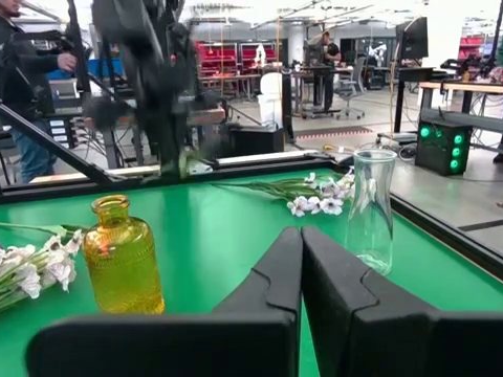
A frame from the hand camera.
What does the arm have to do, in the gripper's frame, to bring its fingertips to the yellow vase?
Options: right 143 millimeters, down 120 millimeters and forward 179 millimeters | left 143 millimeters, down 120 millimeters and forward 179 millimeters | right 143 millimeters, up 120 millimeters and forward 179 millimeters | left 143 millimeters, up 120 millimeters and forward 179 millimeters
left 143 millimeters, down 120 millimeters and forward 179 millimeters

